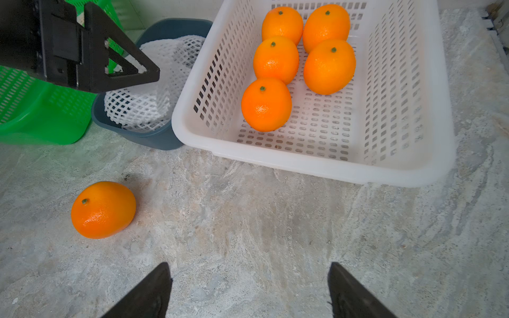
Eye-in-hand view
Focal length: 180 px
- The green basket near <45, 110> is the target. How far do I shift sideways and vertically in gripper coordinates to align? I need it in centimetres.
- Move the gripper 32.7 centimetres to the left and 3.7 centimetres up.
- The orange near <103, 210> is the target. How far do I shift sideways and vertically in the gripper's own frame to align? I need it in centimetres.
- Aligning the claw with the orange near <103, 210> in the end effector's frame takes 19.3 centimetres to the left and 6.6 centimetres down.
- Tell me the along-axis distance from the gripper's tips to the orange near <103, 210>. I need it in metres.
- Something like 0.127 metres.
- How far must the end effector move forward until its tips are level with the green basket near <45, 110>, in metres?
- 0.232 metres in the pointing direction.
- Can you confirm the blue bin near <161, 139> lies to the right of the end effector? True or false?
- False.
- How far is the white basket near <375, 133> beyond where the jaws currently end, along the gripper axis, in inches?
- Close to 6.7 inches.
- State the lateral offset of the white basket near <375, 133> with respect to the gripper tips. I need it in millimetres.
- It's 168 millimetres to the right.
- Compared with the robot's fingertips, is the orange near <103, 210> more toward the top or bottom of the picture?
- The orange near <103, 210> is nearer the top of the picture than the robot's fingertips.
